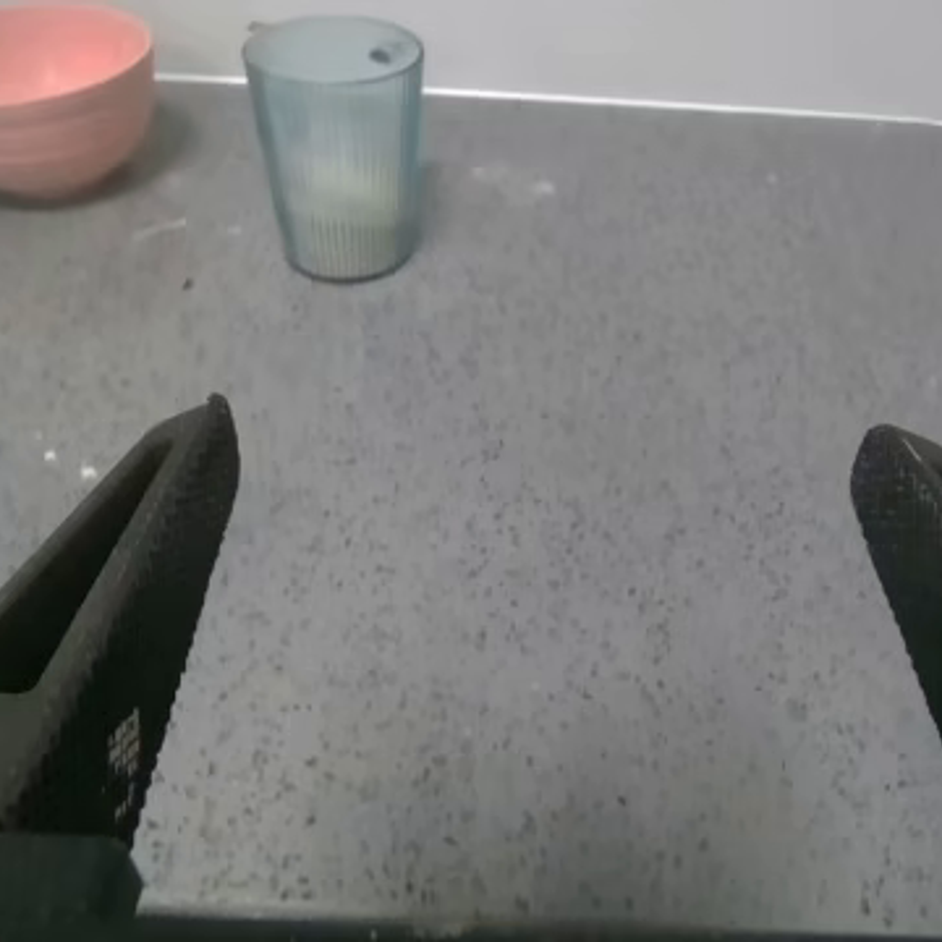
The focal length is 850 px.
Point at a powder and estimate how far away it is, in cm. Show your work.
Pixel: (333, 176)
Edges: (283, 208), (406, 234)
Span in the image = √((406 − 283)² + (234 − 208)²) = 126 px
Physical span ≈ 6.4 cm
Depth = focal length × physical span / span in the image = 850 × 6.4 / 126 = 43.2 cm
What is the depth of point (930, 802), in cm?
27.0
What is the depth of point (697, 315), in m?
0.446
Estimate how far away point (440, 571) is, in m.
0.324
